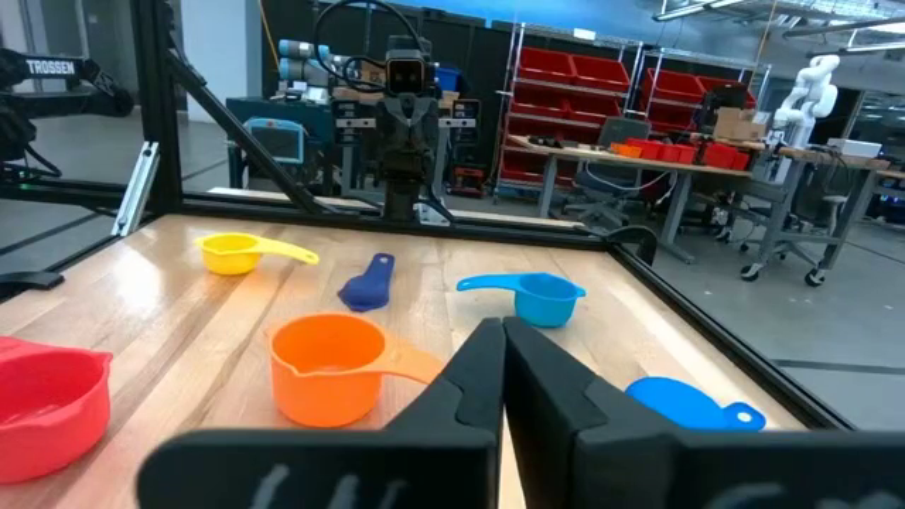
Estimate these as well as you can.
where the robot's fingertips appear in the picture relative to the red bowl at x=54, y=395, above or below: above
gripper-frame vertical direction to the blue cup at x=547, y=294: down
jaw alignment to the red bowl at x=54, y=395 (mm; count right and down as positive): (-273, +133)
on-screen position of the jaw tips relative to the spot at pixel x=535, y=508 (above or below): above
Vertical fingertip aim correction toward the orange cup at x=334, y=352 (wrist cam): down
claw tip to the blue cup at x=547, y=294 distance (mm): 425
